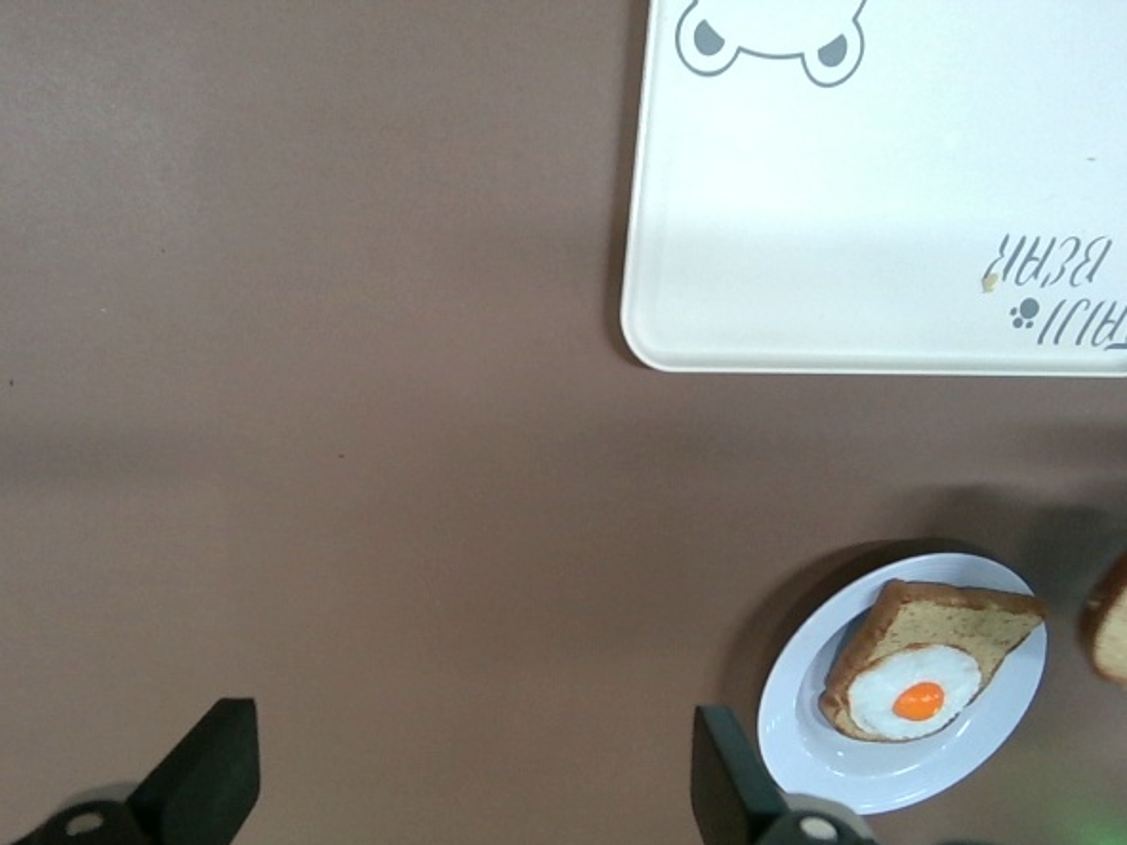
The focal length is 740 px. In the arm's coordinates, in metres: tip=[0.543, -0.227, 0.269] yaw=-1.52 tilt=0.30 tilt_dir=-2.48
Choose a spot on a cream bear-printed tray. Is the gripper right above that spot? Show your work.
Cream bear-printed tray: pixel (880, 185)
Where the gripper would land: (420, 422)
Offset right in the picture ≈ 0.265 m
Offset up in the picture ≈ 0.125 m
Picture right, in the arm's axes = (cos(yaw), sin(yaw)) = (cos(-1.52), sin(-1.52)) = (0.051, -0.999)
Picture up, in the arm's axes = (-sin(yaw), cos(yaw)) = (0.999, 0.051)
Move = offset right × picture right + offset up × picture up = 0.265 × (0.051, -0.999) + 0.125 × (0.999, 0.051) = (0.138, -0.258) m
Goal = tip + move = (0.543, -0.227) + (0.138, -0.258) = (0.681, -0.485) m
Length of the move = √(0.138² + (-0.258)²) = 0.293 m
Lined up (within 0.02 m)? 0.293 ≥ 0.02, so no
